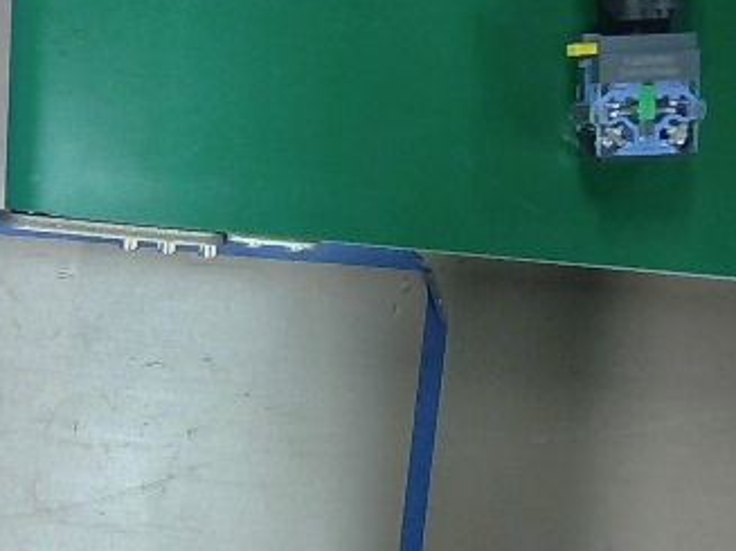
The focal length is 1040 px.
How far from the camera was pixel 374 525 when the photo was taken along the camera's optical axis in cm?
45.7

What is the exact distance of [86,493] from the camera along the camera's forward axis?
1.482ft

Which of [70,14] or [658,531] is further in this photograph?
[658,531]

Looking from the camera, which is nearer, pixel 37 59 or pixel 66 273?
pixel 37 59

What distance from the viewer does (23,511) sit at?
1.482 feet

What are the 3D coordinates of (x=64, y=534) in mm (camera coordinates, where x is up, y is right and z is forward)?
(-114, -134, 453)

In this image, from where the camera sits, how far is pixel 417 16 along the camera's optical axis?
0.368 metres

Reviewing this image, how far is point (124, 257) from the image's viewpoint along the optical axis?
441 millimetres

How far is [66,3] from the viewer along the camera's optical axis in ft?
1.189

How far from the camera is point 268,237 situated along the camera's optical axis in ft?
1.223

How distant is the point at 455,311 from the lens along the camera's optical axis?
0.447 m

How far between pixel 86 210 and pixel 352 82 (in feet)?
0.340

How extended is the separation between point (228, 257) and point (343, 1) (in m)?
0.126

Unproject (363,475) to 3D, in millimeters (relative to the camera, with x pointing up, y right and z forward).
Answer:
(-88, -2, 454)

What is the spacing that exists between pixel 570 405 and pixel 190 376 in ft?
0.543

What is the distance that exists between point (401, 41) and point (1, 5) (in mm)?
173

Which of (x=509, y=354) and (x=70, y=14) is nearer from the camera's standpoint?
(x=70, y=14)

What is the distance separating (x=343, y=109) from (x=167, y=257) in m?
0.116

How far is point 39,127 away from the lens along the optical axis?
0.366 metres

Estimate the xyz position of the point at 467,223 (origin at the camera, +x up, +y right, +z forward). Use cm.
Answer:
(1.8, 3.5, 37.5)
